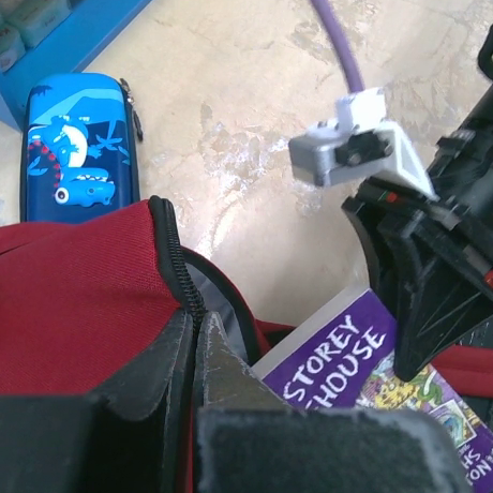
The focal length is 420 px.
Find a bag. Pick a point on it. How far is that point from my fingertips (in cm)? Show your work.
Where the fingertips would meet: at (198, 322), depth ≈ 14.8 cm
Bag: at (79, 166), depth ≈ 37.5 cm
Forward = object depth - fingertip depth = 37.5 - 14.8 = 22.7 cm
Right of the fingertips ≈ -11.9 cm
Down from the fingertips ≈ -10.2 cm
Distance = sqrt(forward^2 + right^2 + down^2) = sqrt(22.7^2 + (-11.9)^2 + (-10.2)^2) = 27.6 cm
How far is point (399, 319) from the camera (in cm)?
26.4
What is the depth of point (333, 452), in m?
0.03
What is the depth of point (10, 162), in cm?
41.7
